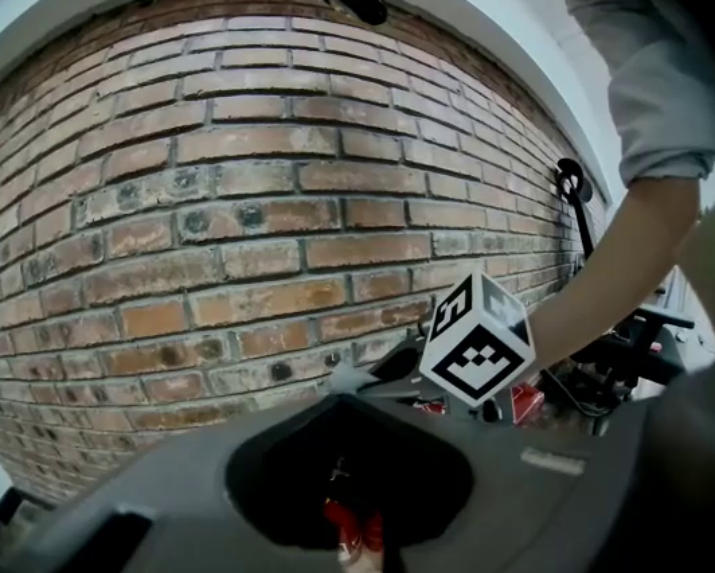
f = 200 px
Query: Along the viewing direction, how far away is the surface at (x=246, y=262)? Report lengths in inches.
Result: roughly 10.0 inches
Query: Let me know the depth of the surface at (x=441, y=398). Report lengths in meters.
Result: roughly 0.168 meters
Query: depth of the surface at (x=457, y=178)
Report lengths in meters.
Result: roughly 0.394 meters
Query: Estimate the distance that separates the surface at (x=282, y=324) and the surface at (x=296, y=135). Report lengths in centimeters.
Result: roughly 28.8 centimeters
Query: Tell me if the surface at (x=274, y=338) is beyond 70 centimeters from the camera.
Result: no
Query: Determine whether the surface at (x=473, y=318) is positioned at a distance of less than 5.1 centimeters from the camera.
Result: no
